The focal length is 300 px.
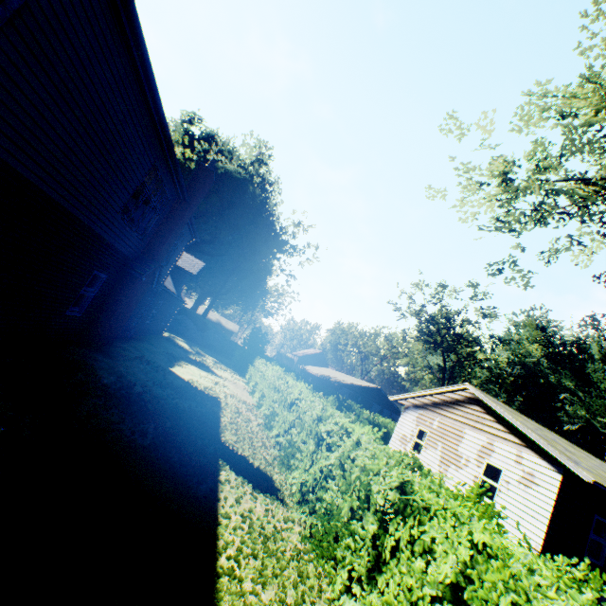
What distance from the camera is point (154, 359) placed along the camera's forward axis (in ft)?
49.1

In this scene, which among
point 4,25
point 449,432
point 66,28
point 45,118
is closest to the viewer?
point 4,25

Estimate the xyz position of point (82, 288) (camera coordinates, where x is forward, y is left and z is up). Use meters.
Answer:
(9.44, 6.86, 0.46)

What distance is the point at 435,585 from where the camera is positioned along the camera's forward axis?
11.9ft

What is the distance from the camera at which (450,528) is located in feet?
13.3

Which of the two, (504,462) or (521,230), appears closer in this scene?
(521,230)

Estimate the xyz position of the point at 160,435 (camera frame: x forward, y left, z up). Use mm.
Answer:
(7344, 3454, -3201)

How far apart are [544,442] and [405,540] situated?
10994 millimetres

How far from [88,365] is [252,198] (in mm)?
43246

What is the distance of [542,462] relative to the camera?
12.0 m

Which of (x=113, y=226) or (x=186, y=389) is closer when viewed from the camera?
(x=113, y=226)

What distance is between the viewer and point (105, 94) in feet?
20.2

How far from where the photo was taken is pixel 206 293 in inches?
2729

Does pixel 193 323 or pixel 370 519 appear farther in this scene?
pixel 193 323

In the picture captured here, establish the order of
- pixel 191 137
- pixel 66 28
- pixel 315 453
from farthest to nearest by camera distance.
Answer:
pixel 191 137, pixel 315 453, pixel 66 28

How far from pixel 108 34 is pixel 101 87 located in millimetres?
903

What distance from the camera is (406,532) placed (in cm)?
454

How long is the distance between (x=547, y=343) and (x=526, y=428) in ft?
206

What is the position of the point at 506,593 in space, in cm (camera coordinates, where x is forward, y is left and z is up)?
(294, -197, -282)

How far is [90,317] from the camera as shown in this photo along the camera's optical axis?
36.4ft

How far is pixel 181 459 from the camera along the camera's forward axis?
673 cm

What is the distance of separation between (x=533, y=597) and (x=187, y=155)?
4986 centimetres

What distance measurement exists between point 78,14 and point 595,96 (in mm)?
8736
